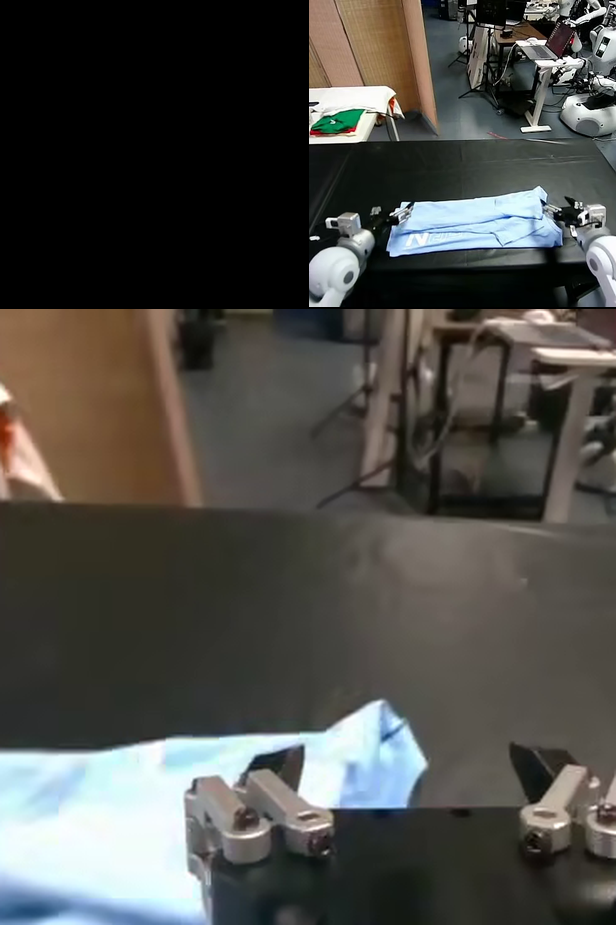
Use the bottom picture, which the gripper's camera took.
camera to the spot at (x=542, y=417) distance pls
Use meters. Somewhere near 3.425 meters.
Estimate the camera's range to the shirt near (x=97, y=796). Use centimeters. 30.1 centimeters from the camera.
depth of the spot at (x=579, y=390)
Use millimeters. That's 1383 millimeters.
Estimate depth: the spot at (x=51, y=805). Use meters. 0.302 meters, roughly.
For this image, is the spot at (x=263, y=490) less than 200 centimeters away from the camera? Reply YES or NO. NO
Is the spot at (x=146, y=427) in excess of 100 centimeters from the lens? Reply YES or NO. YES
